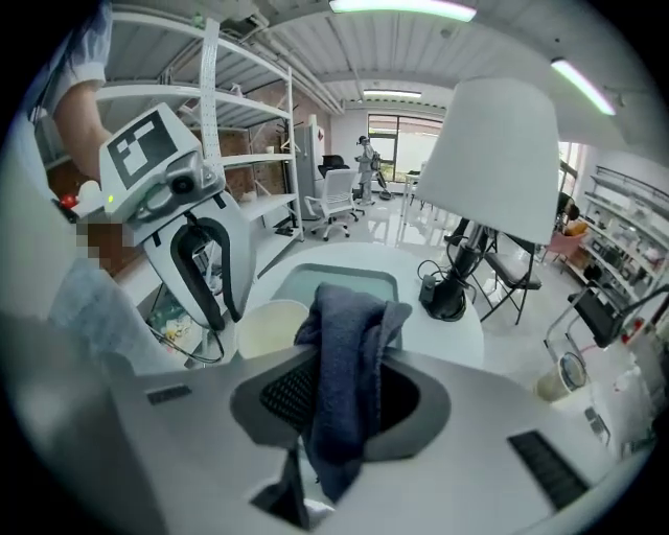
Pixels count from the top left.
How do the dark blue cloth @ 340,344 and point 259,333 compare, which is closer to the camera? Reply in plain English.
Answer:
Of the two, the dark blue cloth @ 340,344 and point 259,333, the one nearest the camera is the dark blue cloth @ 340,344.
How do point 454,271 and point 263,158 compare, which is closer to the camera? Reply in plain English.
Answer:
Of the two, point 454,271 and point 263,158, the one nearest the camera is point 454,271.
How do point 283,147 and point 424,331 compare, which is closer to the camera? Reply in plain English.
Answer:
Of the two, point 283,147 and point 424,331, the one nearest the camera is point 424,331.
How do point 251,136 and point 433,132 compare, which is closer to the camera? Reply in plain English.
Answer:
Of the two, point 251,136 and point 433,132, the one nearest the camera is point 251,136.
Could you tell me how far apart point 424,331 and the dark blue cloth @ 340,344 really are, in mm? Reply in plain English.
Answer:
The segment joining point 424,331 and the dark blue cloth @ 340,344 has a length of 228 mm.
How far would I have to move to get from point 454,271 to point 433,132 in a straight line, in mm? Reply in plain English.
Answer:
The Euclidean distance from point 454,271 to point 433,132 measures 5034 mm.
